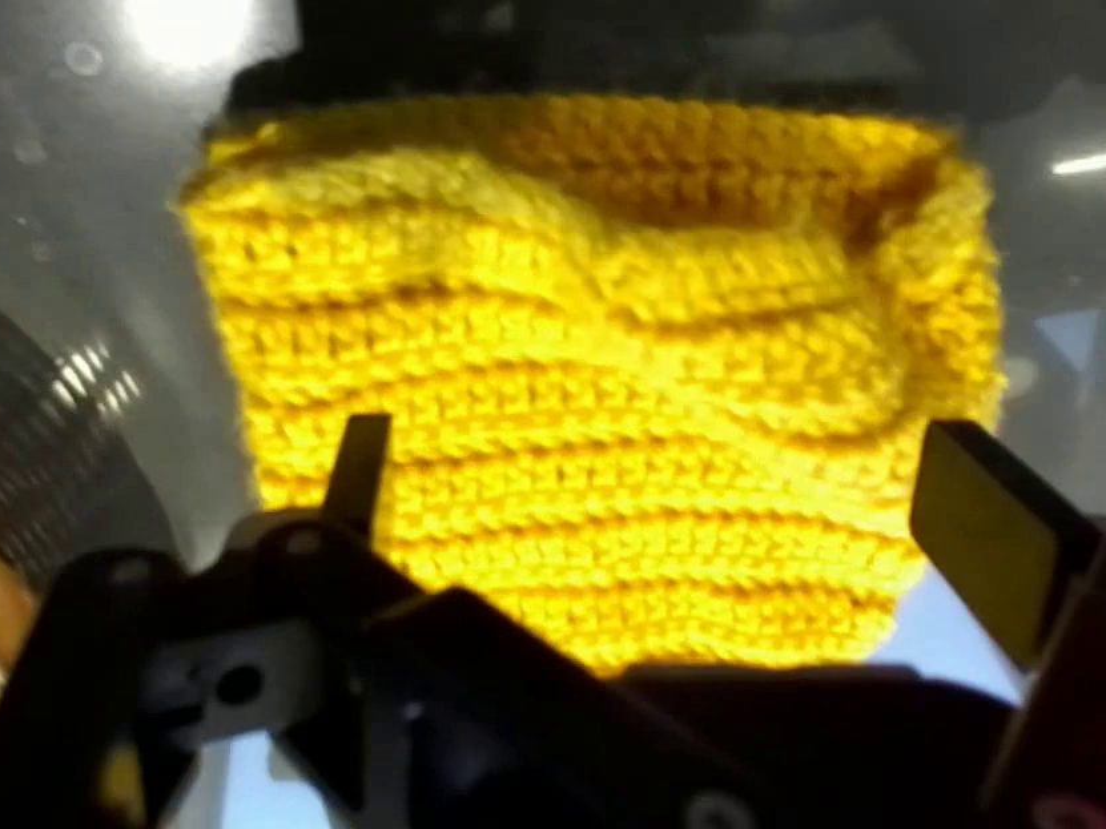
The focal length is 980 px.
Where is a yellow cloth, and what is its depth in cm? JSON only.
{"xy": [652, 294], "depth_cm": 16.5}
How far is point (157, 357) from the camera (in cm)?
21.7
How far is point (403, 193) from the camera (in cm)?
16.7
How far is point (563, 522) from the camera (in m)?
0.220
